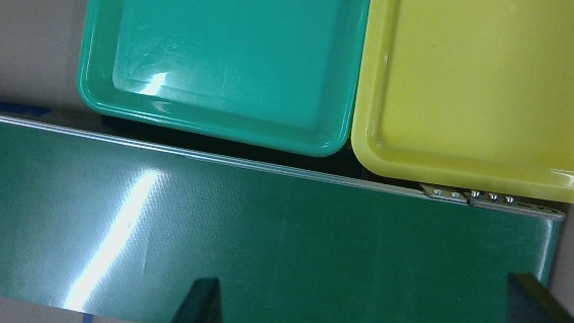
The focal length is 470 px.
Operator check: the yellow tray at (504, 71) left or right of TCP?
I'm going with right.

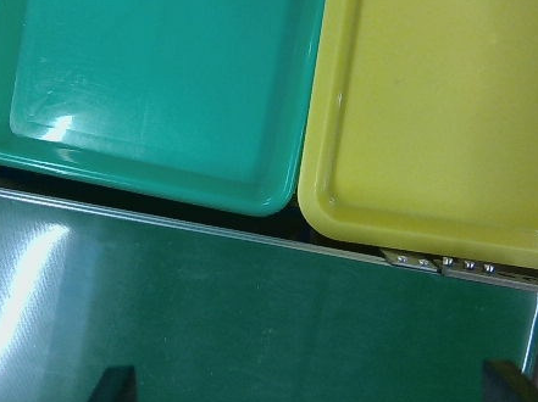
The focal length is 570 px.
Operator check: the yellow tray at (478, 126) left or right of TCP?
I'm going with right.

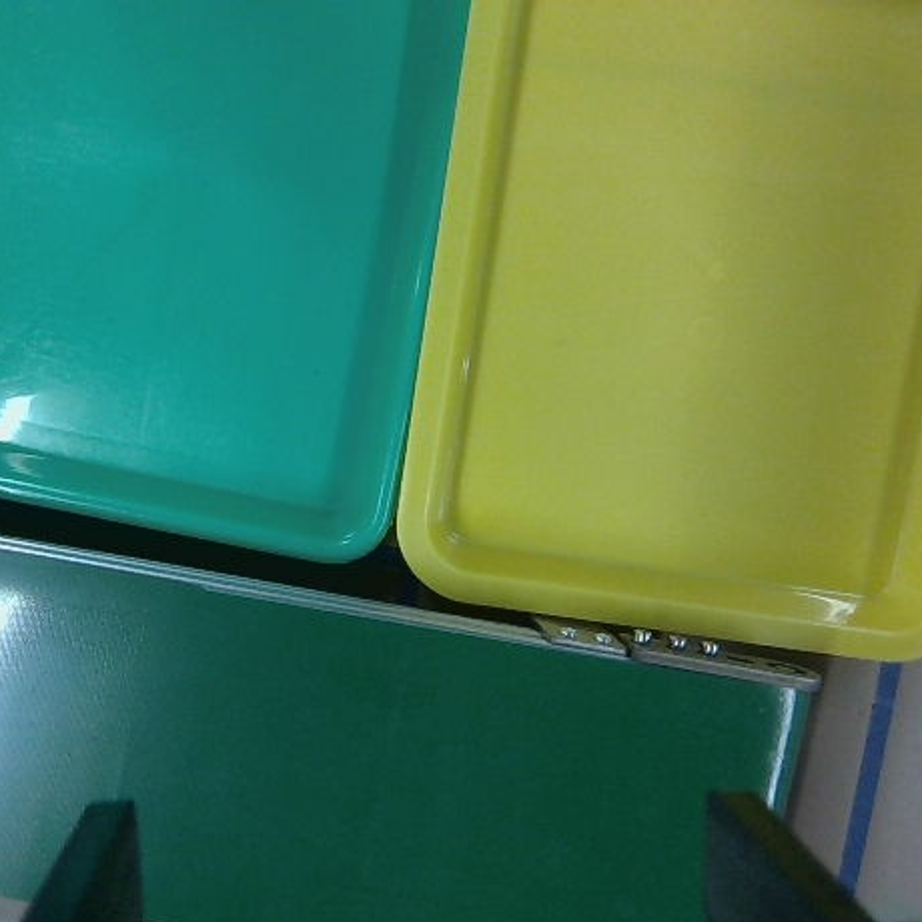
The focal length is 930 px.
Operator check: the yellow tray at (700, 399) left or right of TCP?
I'm going with right.

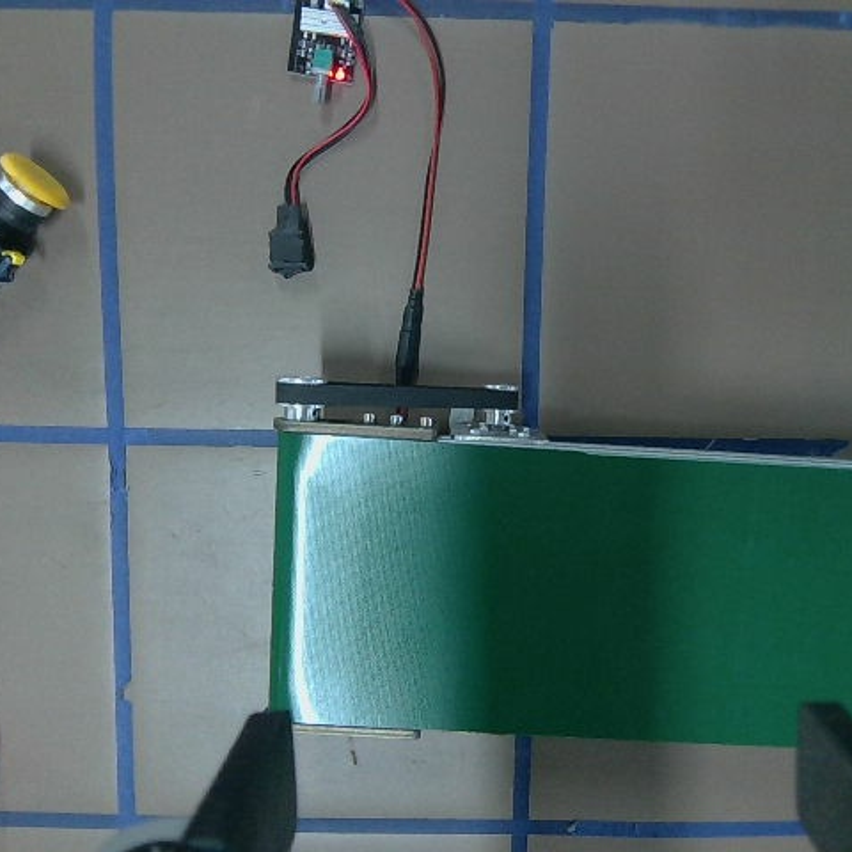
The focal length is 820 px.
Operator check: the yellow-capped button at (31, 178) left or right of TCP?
I'm going with left.

